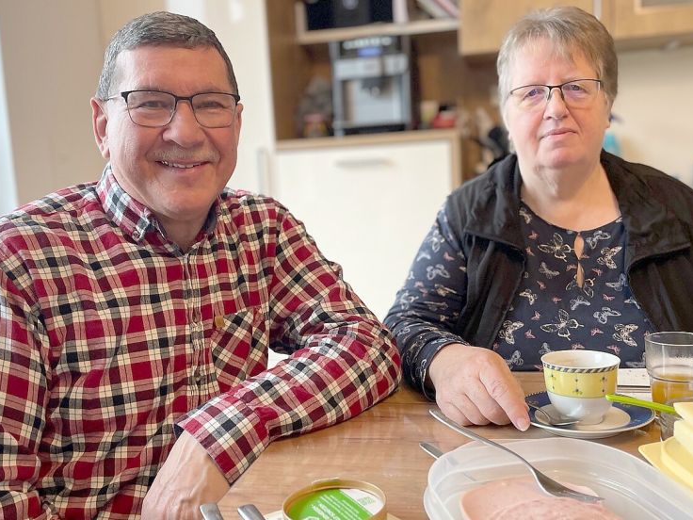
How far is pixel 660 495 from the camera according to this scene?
2.24 ft

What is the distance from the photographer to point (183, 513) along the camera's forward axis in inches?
35.4

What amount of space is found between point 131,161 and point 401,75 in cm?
196

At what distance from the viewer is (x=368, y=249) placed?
288 centimetres

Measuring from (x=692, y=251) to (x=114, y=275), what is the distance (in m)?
1.07

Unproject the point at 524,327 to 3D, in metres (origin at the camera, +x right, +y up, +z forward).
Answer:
(0.35, -0.13, 1.38)

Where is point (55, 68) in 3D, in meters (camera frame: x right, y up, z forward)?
(-1.04, 0.68, 2.58)

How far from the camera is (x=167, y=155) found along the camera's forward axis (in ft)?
3.68

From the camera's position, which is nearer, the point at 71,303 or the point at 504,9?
the point at 71,303

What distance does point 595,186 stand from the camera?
1484 millimetres

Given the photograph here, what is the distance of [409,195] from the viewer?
2802 mm

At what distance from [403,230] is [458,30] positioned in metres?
0.93

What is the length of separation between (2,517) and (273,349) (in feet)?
1.81

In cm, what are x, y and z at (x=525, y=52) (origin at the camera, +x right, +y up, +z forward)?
(36, 42, 143)

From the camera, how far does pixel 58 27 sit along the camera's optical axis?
2617mm

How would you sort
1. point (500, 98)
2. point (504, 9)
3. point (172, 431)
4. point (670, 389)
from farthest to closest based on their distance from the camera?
point (504, 9), point (500, 98), point (172, 431), point (670, 389)

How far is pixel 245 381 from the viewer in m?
1.07

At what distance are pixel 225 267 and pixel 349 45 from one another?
1953 millimetres

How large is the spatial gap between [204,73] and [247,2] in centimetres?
188

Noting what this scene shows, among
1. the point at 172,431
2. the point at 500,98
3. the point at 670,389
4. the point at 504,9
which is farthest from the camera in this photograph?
the point at 504,9

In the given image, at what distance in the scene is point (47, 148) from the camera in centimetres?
251

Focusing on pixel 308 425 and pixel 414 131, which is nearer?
pixel 308 425

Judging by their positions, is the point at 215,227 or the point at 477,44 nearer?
the point at 215,227
